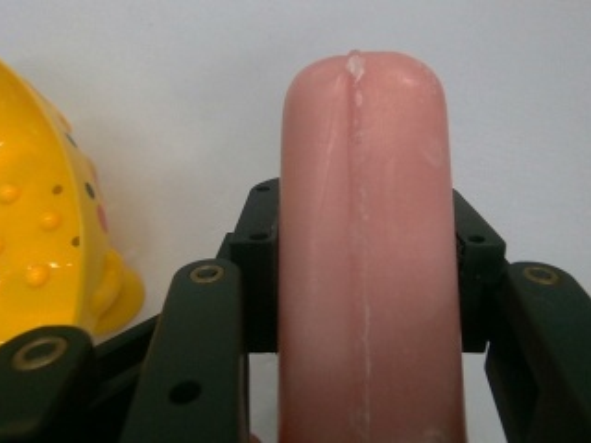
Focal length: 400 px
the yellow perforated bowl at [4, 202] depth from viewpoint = 161 mm
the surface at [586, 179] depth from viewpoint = 187 mm
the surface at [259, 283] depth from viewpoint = 77 mm
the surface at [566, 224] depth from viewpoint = 180 mm
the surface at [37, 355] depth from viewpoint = 59 mm
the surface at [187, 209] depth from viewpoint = 184 mm
